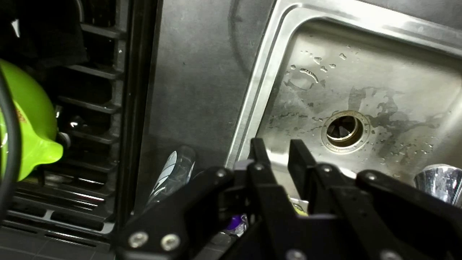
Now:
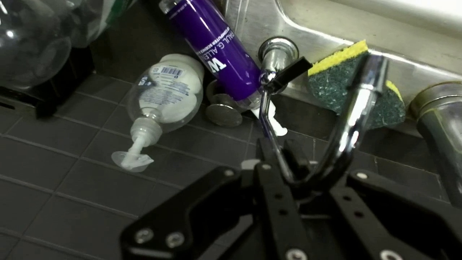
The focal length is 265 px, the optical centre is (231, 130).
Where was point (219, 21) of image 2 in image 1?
hidden
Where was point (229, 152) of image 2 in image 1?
out of view
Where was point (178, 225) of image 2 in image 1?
on the gripper
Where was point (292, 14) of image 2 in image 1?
hidden
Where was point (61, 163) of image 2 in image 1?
out of view
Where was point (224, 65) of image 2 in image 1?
hidden
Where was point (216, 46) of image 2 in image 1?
hidden
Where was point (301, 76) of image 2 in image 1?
hidden
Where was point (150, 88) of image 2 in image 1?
hidden
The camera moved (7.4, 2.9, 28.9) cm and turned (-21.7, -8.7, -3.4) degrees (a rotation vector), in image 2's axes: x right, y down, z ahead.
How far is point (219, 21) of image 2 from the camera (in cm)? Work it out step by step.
Same point in image 1: hidden, so can't triangulate
Depth by eye ≈ 26.9 cm
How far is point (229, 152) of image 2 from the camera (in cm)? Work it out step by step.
Same point in image 1: out of view, so can't triangulate
Depth by eye ≈ 36.4 cm
